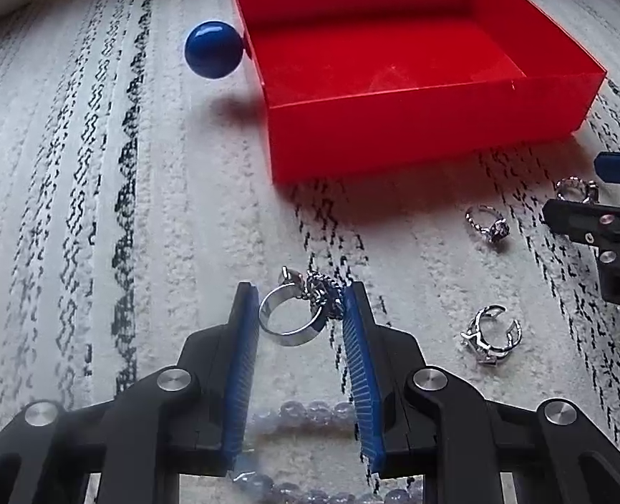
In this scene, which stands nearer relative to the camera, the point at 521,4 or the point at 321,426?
the point at 321,426

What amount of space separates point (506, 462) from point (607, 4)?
0.54m

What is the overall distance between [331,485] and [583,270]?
154 millimetres

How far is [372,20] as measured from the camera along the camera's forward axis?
0.993 feet

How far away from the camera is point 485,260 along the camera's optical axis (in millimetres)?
194

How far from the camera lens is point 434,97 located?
18.2 centimetres

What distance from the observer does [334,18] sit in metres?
0.30

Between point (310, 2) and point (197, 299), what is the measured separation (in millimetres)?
239

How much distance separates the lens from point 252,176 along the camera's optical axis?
221 millimetres

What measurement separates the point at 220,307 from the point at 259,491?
0.08 m

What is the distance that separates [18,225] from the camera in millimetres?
201

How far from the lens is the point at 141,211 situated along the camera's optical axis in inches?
8.18

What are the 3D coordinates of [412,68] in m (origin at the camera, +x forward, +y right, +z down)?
(0.269, 0.069, -0.120)

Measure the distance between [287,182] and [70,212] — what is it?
0.12 meters

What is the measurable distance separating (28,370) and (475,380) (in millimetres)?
188

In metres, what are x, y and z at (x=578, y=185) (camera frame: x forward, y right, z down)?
(0.218, 0.155, -0.032)

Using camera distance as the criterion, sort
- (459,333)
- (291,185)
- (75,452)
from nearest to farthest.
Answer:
(75,452) → (459,333) → (291,185)

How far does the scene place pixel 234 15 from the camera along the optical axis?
0.31 m

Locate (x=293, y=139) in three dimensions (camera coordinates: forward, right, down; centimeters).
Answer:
(18.6, -0.7, -4.9)

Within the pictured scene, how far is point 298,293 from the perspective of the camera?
0.435ft

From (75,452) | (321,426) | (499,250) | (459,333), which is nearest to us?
(75,452)

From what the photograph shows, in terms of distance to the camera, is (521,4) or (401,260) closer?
(401,260)

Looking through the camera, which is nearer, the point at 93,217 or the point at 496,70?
the point at 93,217
